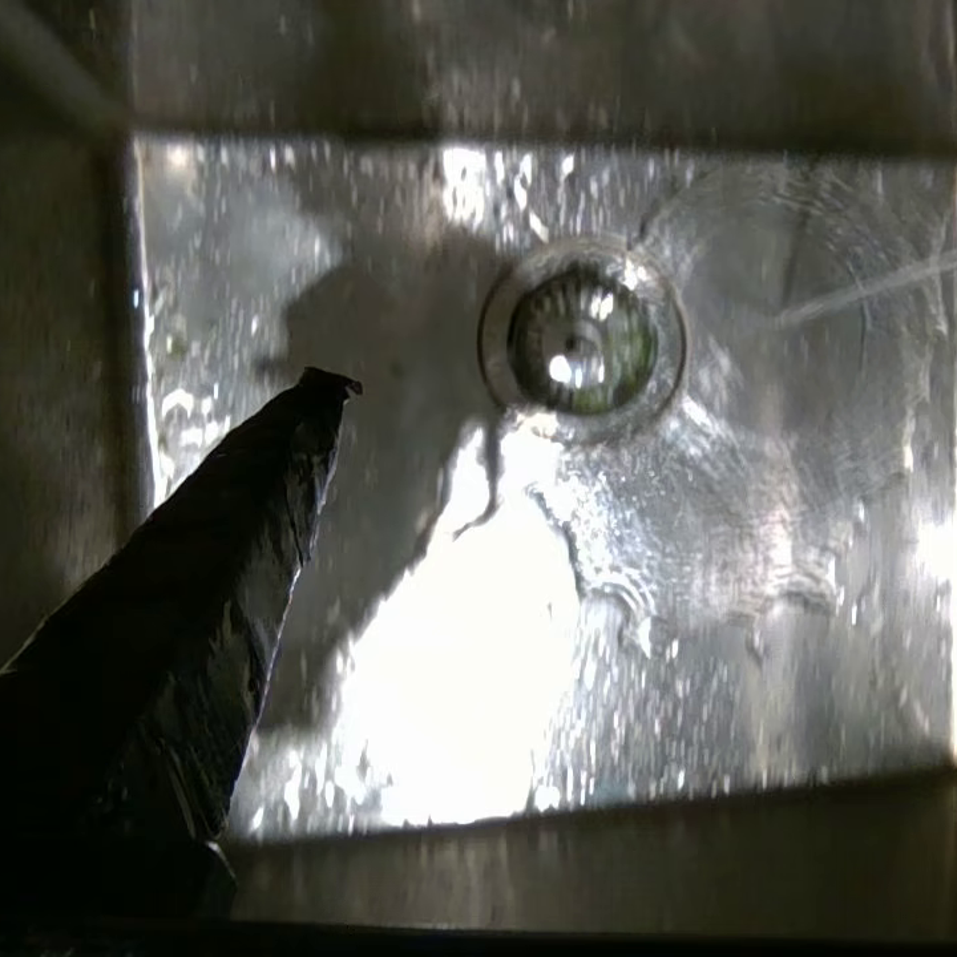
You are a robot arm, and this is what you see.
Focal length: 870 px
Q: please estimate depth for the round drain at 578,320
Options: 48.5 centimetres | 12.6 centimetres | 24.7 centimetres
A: 48.5 centimetres
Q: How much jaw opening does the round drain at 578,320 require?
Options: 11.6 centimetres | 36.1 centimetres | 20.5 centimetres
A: 11.6 centimetres
